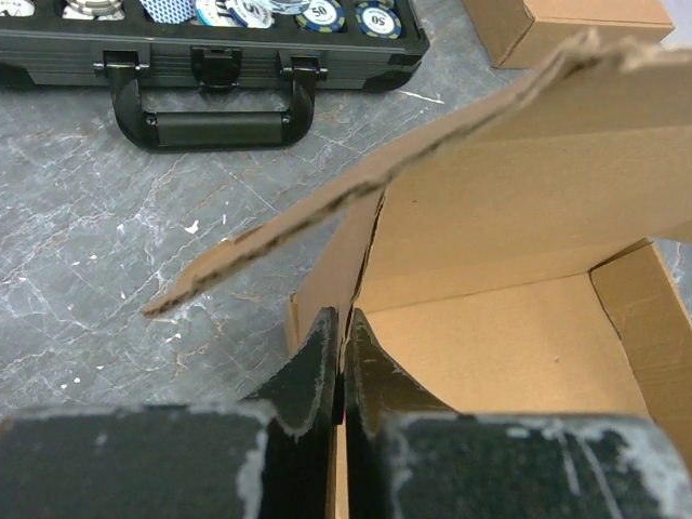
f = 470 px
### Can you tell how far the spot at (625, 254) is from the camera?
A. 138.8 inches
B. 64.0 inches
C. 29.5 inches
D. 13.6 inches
D

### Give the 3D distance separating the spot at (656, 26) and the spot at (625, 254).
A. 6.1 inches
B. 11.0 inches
B

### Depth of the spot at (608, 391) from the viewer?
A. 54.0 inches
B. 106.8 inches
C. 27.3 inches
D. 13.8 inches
D

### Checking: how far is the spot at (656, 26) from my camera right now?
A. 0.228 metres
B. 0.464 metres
B

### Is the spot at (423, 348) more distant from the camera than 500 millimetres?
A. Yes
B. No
B

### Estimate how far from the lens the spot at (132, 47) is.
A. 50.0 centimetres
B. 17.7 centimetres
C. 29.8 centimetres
C

